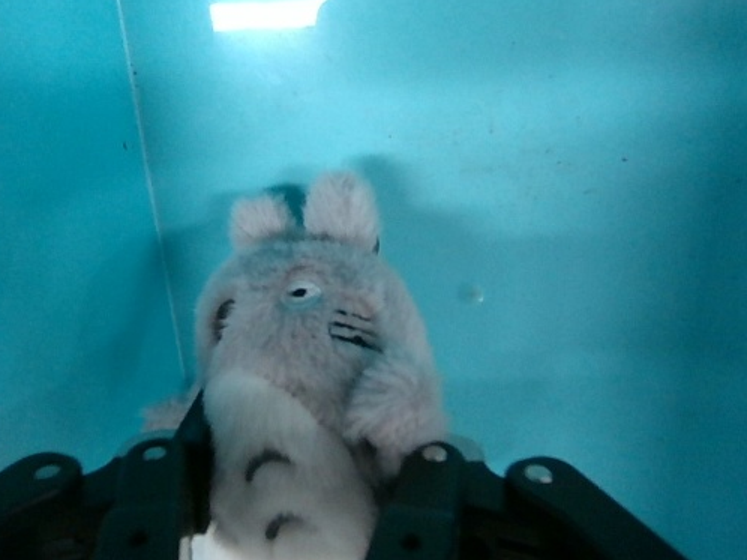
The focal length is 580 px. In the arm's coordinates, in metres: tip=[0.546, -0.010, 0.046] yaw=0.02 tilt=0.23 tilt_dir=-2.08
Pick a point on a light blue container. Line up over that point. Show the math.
Light blue container: pixel (575, 102)
Going straight down, the gripper lands at: (332, 340)
Offset right in the image ≈ 0.077 m
Offset up in the image ≈ 0.086 m
Image right, in the arm's axes = (cos(yaw), sin(yaw)) = (cos(0.02), sin(0.02)) = (1.000, 0.020)
Image up, in the arm's axes = (-sin(yaw), cos(yaw)) = (-0.020, 1.000)
Move = offset right × image right + offset up × image up = 0.077 × (1.000, 0.020) + 0.086 × (-0.020, 1.000) = (0.075, 0.088) m
New position = tip + move = (0.546, -0.010) + (0.075, 0.088) = (0.621, 0.078) m
Length of the move = √(0.075² + 0.088²) = 0.116 m
Lined up to begin with (within 0.02 m)? 0.116 ≥ 0.02, so no
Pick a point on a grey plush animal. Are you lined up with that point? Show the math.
Grey plush animal: pixel (318, 374)
Going straight down, the gripper lands at: (332, 340)
Offset right in the image ≈ 0.009 m (measured parallel to the ground, though from here the point appears left of the landing spot)
Offset up in the image ≈ 0.037 m (measured parallel to the ground, though from here the point appears below the landing spot)
Image right, in the arm's axes = (cos(yaw), sin(yaw)) = (cos(0.02), sin(0.02)) = (1.000, 0.020)
Image up, in the arm's axes = (-sin(yaw), cos(yaw)) = (-0.020, 1.000)
Move = offset right × image right + offset up × image up = 0.009 × (1.000, 0.020) + 0.037 × (-0.020, 1.000) = (0.008, 0.037) m
New position = tip + move = (0.546, -0.010) + (0.008, 0.037) = (0.554, 0.027) m
Length of the move = √(0.008² + 0.037²) = 0.038 m
Lined up (within 0.02 m)? 0.038 ≥ 0.02, so no
